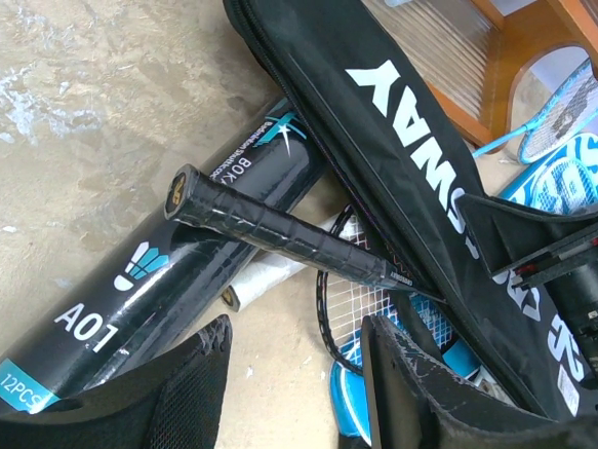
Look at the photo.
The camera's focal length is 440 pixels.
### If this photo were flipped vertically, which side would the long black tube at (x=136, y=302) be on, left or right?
left

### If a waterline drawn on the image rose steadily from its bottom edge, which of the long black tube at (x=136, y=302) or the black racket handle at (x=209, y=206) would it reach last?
the black racket handle

